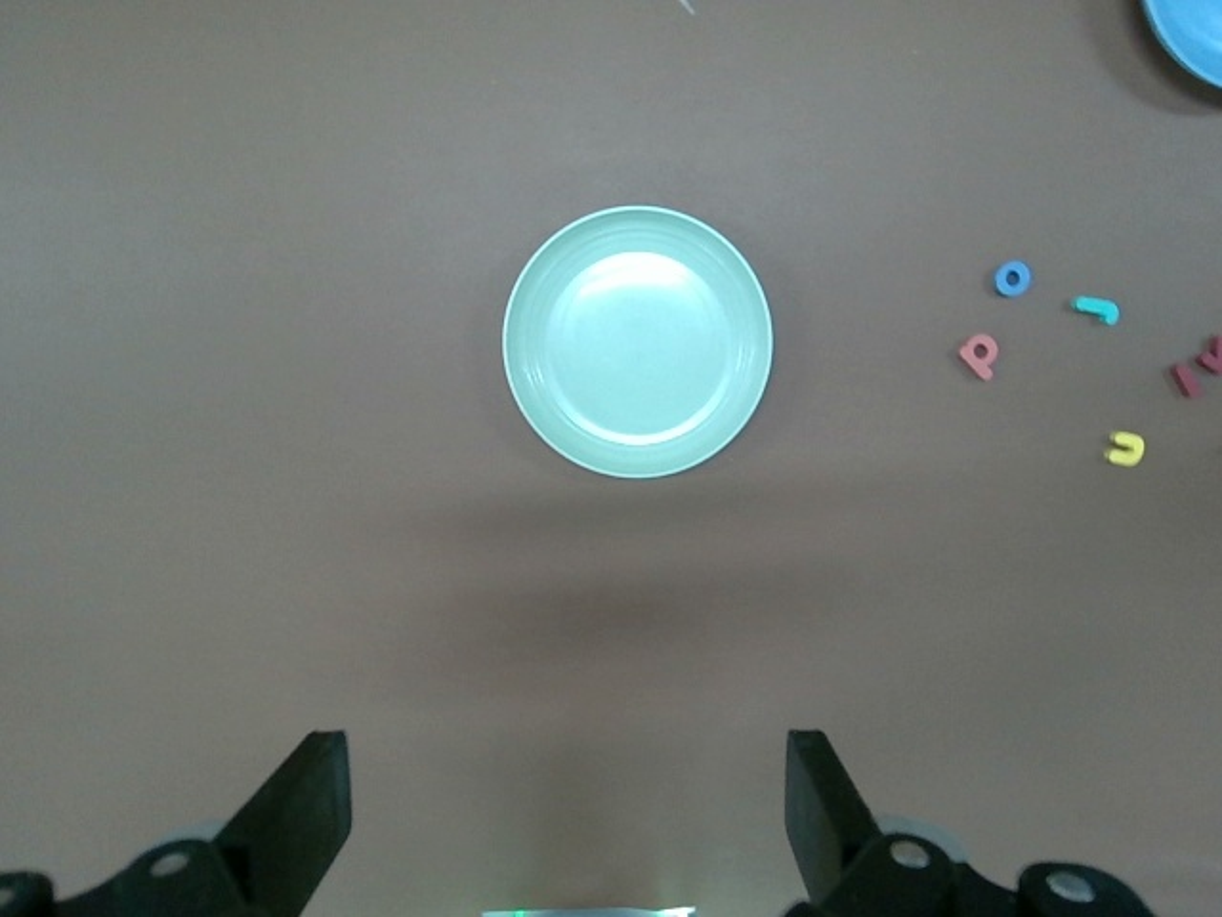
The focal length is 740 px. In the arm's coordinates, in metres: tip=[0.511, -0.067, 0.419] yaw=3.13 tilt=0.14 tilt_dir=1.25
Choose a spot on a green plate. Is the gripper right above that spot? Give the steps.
Green plate: pixel (638, 325)
Spot straight below the gripper: (627, 426)
Error right in the picture ≈ 0.010 m
Error up in the picture ≈ 0.076 m
Picture right, in the arm's axes = (cos(yaw), sin(yaw)) = (cos(3.13), sin(3.13)) = (-1.000, 0.012)
Picture up, in the arm's axes = (-sin(yaw), cos(yaw)) = (-0.012, -1.000)
Move = error right · picture right + error up · picture up = 0.010 · (-1.000, 0.012) + 0.076 · (-0.012, -1.000) = (-0.011, -0.076) m
Goal = tip + move = (0.511, -0.067) + (-0.011, -0.076) = (0.500, -0.143) m
Length of the move = √((-0.011)² + (-0.076)²) = 0.077 m
Lined up (within 0.02 m)? 0.077 ≥ 0.02, so no
